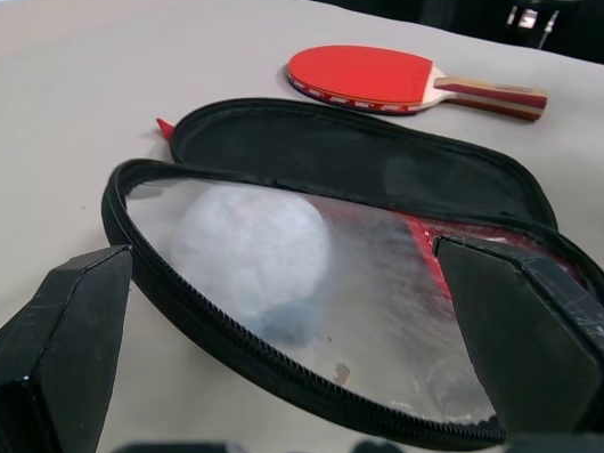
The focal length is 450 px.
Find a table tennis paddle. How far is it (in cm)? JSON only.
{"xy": [366, 79], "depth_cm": 43.7}
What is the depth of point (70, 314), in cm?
6.9
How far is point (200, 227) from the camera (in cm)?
16.5
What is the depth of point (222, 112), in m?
0.359
